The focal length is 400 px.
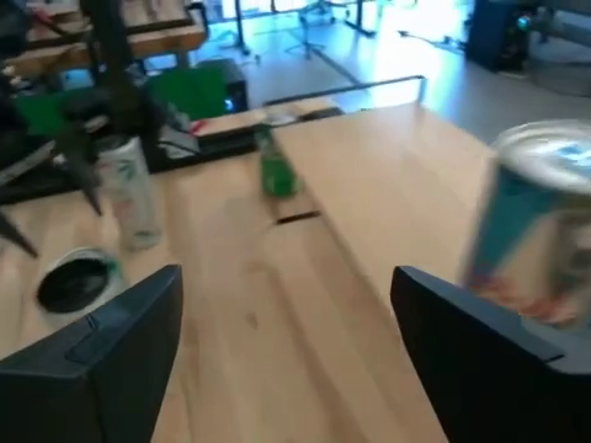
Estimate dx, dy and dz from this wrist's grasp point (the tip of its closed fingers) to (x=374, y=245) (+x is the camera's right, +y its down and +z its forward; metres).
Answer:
(0.059, 0.000, 0.205)

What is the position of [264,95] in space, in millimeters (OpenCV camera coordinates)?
(-246, -974, 3076)

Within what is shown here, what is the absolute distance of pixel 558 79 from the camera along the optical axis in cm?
302.9

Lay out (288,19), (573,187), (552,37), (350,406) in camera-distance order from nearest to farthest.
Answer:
(573,187)
(350,406)
(552,37)
(288,19)

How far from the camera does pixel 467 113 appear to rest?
8.792 feet

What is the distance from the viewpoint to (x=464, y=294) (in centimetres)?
9.0

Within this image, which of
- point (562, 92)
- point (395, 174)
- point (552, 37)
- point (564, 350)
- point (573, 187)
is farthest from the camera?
point (552, 37)

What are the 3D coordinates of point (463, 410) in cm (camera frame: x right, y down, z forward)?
(3.3, 3.7, 8.1)

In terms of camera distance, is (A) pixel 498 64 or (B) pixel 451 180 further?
(A) pixel 498 64

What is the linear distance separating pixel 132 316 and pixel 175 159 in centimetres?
65.7

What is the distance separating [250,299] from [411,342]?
374 mm

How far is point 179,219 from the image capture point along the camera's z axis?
583mm

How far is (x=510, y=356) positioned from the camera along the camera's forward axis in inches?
2.69

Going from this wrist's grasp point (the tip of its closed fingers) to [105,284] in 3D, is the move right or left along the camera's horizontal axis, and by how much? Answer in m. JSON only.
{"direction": "left", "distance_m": 0.137}

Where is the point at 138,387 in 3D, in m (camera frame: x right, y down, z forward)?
(-0.029, 0.031, 0.073)

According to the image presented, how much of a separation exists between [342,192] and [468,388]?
0.297 m

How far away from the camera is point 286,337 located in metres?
0.419

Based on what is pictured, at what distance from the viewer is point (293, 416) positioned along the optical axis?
1.163 feet

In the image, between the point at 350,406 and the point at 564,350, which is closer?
the point at 564,350

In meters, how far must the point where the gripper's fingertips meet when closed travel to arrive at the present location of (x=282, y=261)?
0.398

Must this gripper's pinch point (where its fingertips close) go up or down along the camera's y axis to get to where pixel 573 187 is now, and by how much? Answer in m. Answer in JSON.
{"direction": "up", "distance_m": 0.030}

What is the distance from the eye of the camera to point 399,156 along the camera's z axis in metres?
0.414

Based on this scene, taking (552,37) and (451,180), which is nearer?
(451,180)

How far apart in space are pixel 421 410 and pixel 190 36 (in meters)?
1.655

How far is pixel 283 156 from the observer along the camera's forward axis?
1.436ft

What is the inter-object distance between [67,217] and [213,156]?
0.857 ft

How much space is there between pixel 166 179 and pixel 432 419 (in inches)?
20.64
